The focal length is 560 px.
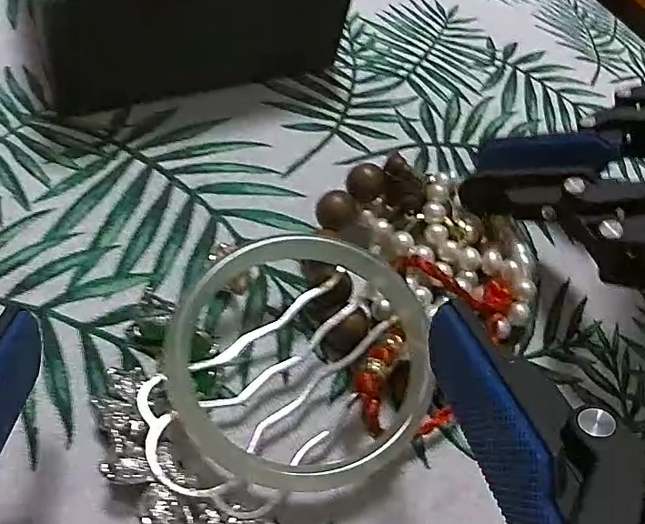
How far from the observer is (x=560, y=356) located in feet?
0.61

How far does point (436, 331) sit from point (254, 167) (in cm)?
10.9

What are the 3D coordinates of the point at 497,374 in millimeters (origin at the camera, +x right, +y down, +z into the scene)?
(32, 21, 97)

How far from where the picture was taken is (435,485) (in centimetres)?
15.3

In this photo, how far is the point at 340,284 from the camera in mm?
173

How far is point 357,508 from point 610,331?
12.0cm

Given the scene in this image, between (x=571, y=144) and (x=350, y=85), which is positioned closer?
(x=571, y=144)

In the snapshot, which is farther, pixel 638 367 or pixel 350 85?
pixel 350 85

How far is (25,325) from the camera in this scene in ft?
0.34

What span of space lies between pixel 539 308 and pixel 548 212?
3.6 centimetres

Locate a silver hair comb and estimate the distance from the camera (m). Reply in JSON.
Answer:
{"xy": [188, 488], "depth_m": 0.132}

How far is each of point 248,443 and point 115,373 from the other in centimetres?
4.2

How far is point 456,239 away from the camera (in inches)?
7.19

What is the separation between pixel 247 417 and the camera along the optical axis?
153 millimetres

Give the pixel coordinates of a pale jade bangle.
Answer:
(311, 365)

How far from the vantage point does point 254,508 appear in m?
0.14

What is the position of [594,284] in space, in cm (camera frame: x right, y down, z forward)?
(11.1, 1.3, 21.0)

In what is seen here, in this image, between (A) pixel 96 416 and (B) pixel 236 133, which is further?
(B) pixel 236 133

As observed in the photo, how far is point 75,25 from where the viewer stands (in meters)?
0.16
